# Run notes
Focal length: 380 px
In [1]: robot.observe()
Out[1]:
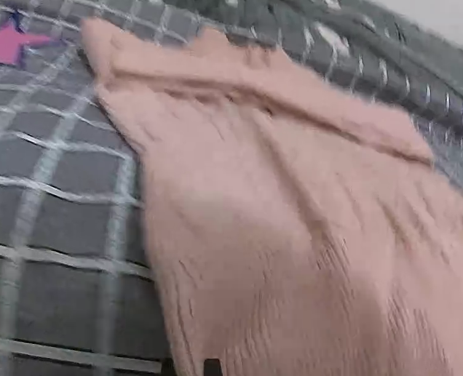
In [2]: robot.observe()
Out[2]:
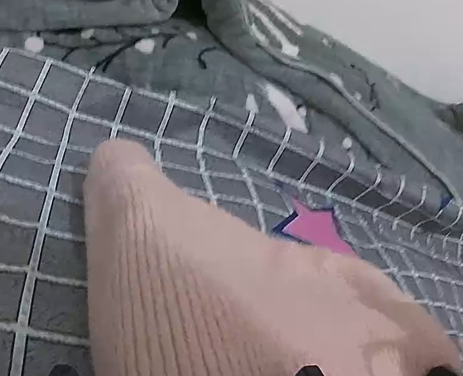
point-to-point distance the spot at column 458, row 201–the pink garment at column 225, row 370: 534mm
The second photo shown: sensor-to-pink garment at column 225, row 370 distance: 109mm
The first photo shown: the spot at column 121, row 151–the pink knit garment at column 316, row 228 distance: 114mm
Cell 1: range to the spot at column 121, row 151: 208mm
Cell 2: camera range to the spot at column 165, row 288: 132mm
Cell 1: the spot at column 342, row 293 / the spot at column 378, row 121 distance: 308mm
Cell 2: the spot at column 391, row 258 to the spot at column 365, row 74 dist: 315mm
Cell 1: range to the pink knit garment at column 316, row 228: 193mm
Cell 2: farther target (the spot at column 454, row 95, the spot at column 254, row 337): The spot at column 454, row 95
